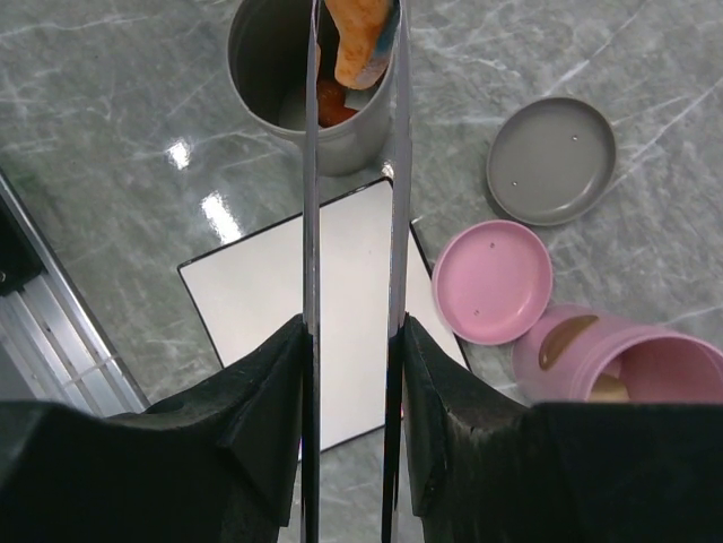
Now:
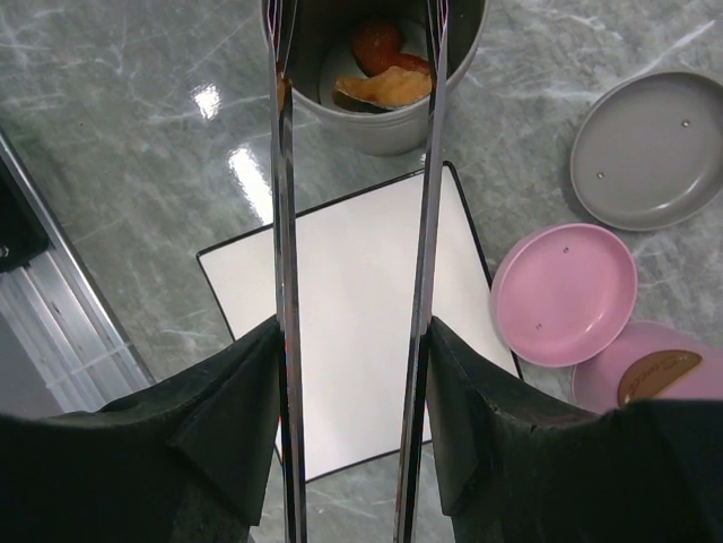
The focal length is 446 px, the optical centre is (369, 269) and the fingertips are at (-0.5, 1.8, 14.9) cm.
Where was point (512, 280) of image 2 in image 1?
[450, 273]
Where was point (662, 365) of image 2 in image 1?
[584, 339]
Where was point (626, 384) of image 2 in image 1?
[554, 356]
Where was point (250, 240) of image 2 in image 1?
[225, 252]
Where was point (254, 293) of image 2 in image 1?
[229, 300]
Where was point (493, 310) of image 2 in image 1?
[435, 300]
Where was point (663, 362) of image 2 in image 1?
[585, 336]
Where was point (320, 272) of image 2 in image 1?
[286, 277]
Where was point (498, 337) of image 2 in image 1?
[442, 323]
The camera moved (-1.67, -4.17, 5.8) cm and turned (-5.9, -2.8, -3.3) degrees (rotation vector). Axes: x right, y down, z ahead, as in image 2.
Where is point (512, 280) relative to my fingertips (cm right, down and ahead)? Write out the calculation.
Match in image 1: (450, 273)
Lens distortion: small
Corrected for the turn = (450, 273) rotated by (5.9, 2.8, 3.3) degrees = (474, 232)
Disparity in y = 232 − 280 = -48 px
Pixels from centre = 232 − 269 = -37 px
Depth = (focal length × move down − pixels from centre × move ahead) / disparity = (446 × (-4.17) − (-37) × 5.8) / (-48) = (-1859.82 − (-214.6)) / (-48) = -1645.22 / (-48) = 34.3 cm
Right of the camera = (x − centre x) × depth / focal length = (512 − 369) × 34.3 / 446 = 11.0 cm
Down from the camera = (y − centre y) × depth / focal length = (280 − 269) × 34.3 / 446 = 0.8 cm
From the fingertips = (right, down, depth) − fingertips = (11.0, 0.8, 34.3) − (-0.5, 1.8, 14.9) = (11.5, -1.0, 19.4) cm
Between the fingers? no
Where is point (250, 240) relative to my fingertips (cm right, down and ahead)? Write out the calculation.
Match in image 1: (225, 252)
Lens distortion: small
Corrected for the turn = (225, 252) rotated by (5.9, 2.8, 3.3) degrees = (250, 199)
Disparity in y = 199 − 240 = -41 px
Pixels from centre = 199 − 269 = -70 px
Depth = (focal length × move down − pixels from centre × move ahead) / disparity = (446 × (-4.17) − (-70) × 5.8) / (-41) = (-1859.82 − (-406)) / (-41) = -1453.82 / (-41) = 35.5 cm
Right of the camera = (x − centre x) × depth / focal length = (250 − 369) × 35.5 / 446 = -9.5 cm
Down from the camera = (y − centre y) × depth / focal length = (240 − 269) × 35.5 / 446 = -2.3 cm
From the fingertips = (right, down, depth) − fingertips = (-9.5, -2.3, 35.5) − (-0.5, 1.8, 14.9) = (-9.0, -4.1, 20.6) cm
Between the fingers? no
